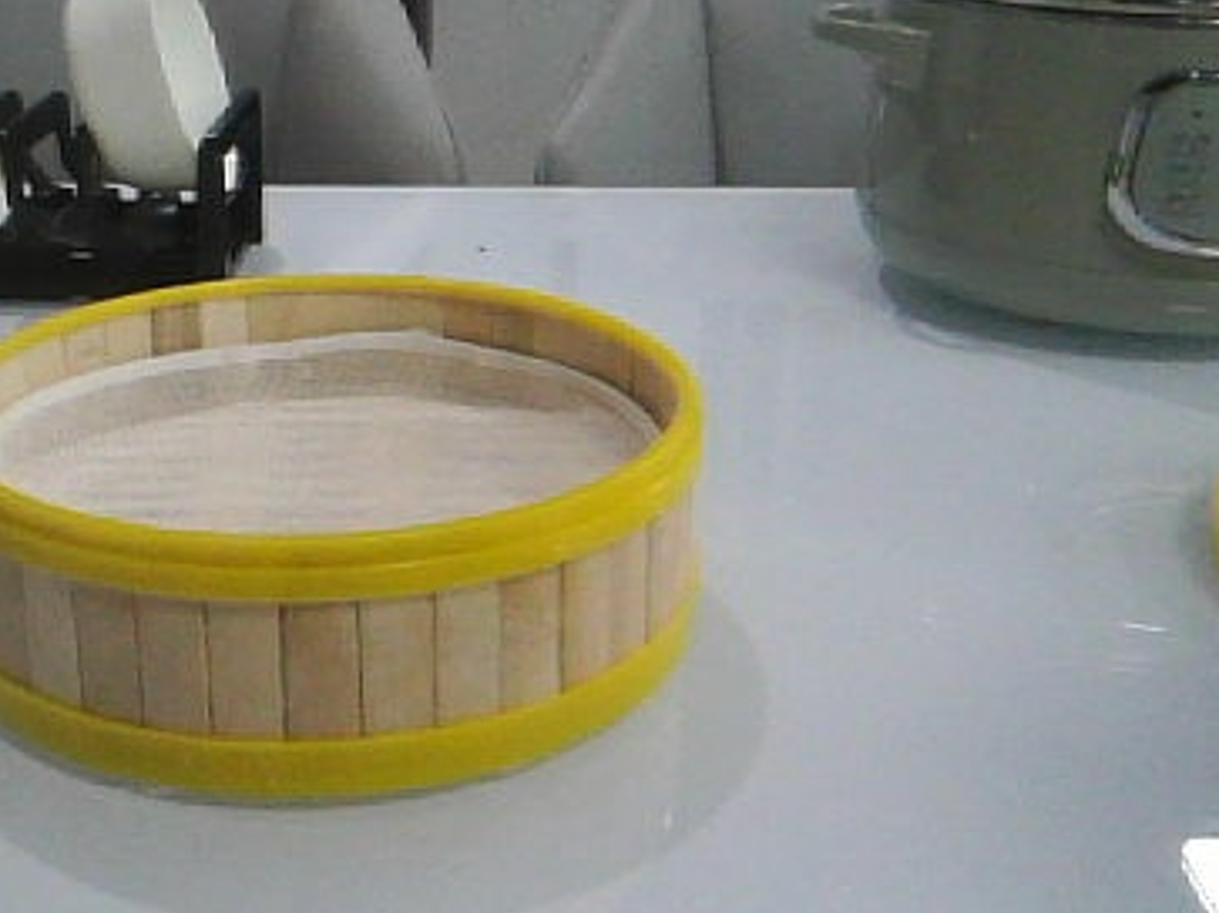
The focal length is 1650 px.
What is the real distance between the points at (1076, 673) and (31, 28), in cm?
85.1
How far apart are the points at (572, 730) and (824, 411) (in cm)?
26.8
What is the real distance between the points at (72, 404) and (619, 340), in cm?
17.7
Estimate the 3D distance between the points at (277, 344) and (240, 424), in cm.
3.8
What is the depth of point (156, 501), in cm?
49.9
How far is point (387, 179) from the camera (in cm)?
99.1
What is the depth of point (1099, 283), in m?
0.664
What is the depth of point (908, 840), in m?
0.391
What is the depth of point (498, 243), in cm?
87.9
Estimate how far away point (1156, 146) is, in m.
0.635
